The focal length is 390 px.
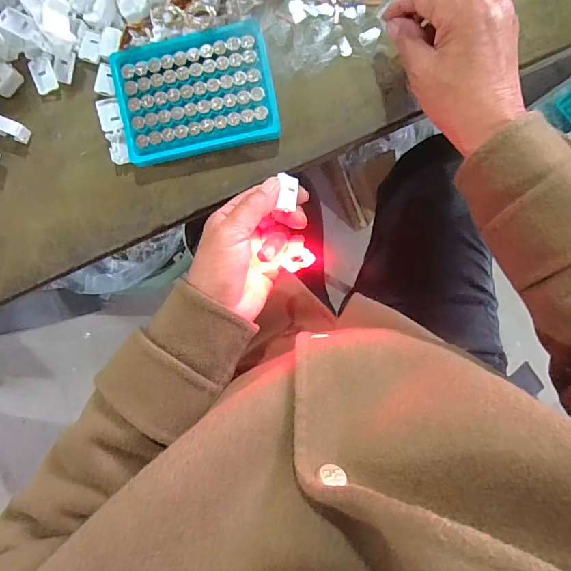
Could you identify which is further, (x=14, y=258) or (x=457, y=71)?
(x=14, y=258)

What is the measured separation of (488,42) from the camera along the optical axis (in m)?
0.251

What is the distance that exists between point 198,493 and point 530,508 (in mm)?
143

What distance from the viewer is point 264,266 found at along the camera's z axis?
1.059ft

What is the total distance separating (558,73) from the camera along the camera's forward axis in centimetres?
53.0

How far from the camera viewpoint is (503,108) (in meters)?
0.260

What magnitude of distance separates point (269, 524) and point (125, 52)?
360mm

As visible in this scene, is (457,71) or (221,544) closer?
(221,544)

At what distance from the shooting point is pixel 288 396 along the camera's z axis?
0.232 m

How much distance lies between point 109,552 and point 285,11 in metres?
0.392

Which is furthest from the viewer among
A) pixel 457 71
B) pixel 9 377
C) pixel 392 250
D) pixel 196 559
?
pixel 9 377

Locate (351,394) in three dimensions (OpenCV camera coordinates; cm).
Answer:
(3.9, 6.5, 23.3)

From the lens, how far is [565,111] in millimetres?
813

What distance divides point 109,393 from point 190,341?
2.76 inches

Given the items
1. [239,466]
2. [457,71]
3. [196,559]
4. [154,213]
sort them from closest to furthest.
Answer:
[196,559] → [239,466] → [457,71] → [154,213]

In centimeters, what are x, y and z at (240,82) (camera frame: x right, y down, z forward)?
(-3.8, -16.8, 32.4)

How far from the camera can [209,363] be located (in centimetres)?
28.5

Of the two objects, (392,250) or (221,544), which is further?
(392,250)

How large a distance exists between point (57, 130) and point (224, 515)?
350 millimetres

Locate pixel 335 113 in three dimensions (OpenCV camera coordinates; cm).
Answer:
(4.3, -14.9, 33.8)

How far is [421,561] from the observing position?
12.0cm

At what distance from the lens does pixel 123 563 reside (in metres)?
0.161

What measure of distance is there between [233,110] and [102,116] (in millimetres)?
116
